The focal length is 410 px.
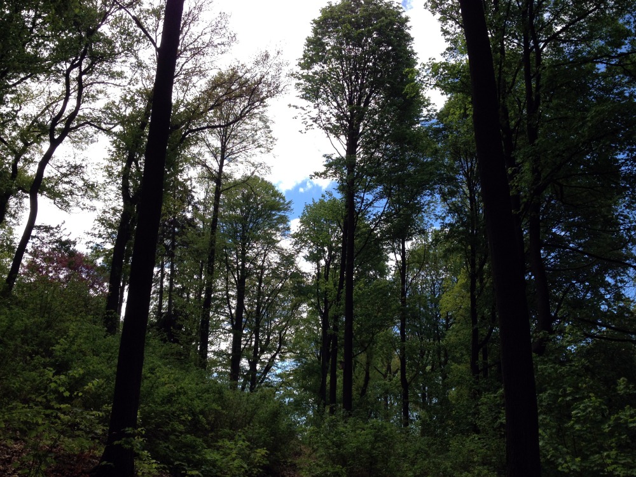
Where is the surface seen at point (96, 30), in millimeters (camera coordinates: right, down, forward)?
(-8354, -7849, 15477)

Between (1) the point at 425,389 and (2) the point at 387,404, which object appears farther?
(2) the point at 387,404

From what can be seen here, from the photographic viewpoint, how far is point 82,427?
588cm

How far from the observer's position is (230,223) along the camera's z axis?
24.8 meters

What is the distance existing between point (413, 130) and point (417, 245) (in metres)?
13.5

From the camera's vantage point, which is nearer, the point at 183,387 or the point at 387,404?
the point at 183,387

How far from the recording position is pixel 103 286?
24.3 m

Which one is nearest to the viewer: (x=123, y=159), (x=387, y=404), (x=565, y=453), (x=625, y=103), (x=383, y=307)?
(x=565, y=453)

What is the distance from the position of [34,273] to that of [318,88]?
11809 millimetres

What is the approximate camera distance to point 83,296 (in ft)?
41.2

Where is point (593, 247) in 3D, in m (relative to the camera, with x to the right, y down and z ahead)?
(9.16, 0.29, 13.63)

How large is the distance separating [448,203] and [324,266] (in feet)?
38.4

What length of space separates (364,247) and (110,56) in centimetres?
1272

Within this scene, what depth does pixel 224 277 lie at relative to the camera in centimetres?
2464

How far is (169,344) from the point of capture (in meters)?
15.5

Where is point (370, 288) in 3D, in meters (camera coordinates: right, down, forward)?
(2.80, 2.67, 21.88)

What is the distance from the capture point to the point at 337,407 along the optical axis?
15.5 metres

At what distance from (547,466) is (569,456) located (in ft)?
4.53

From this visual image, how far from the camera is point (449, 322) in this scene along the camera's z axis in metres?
28.4

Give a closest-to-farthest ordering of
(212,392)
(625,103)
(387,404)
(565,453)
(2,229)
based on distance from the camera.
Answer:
(565,453) → (625,103) → (212,392) → (2,229) → (387,404)

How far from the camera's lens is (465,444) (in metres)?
10.8

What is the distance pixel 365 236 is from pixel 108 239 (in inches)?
459

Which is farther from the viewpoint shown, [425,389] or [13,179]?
[425,389]
